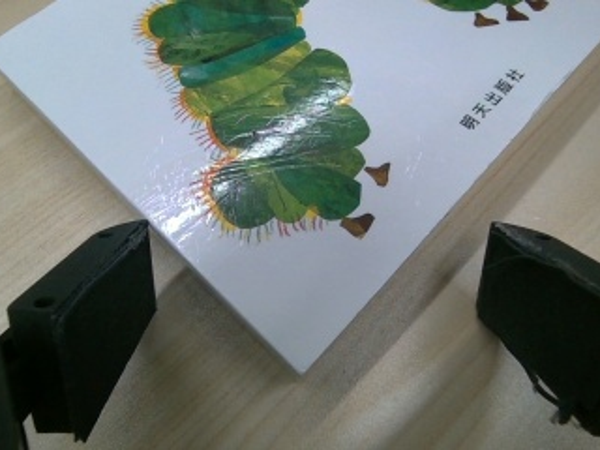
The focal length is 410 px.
<question>For this image, determine the depth of the spot at 584,272.</question>
<answer>6.7 cm</answer>
<question>What's the camera depth reading for the spot at 368,392?</question>
<answer>8.8 cm</answer>
<question>Figure out whether the spot at 550,319 or the spot at 497,184 is nearer the camera.</question>
<answer>the spot at 550,319</answer>
<question>Which lies at the greater depth: the spot at 229,304 or the spot at 580,276?</question>
<answer>the spot at 229,304</answer>
<question>Estimate how far from the lens the spot at 42,135 is.</question>
<answer>11.8 cm</answer>
<question>Measure how far the spot at 584,272 and the spot at 229,304 are from each other.</question>
<answer>6.5 cm</answer>
<question>Tell me how far it is between the spot at 497,184 and the spot at 550,319.</question>
<answer>5.2 cm</answer>
<question>How far apart are the spot at 368,392 and the spot at 580,276 in real space, point to point?</question>
<answer>4.7 cm</answer>
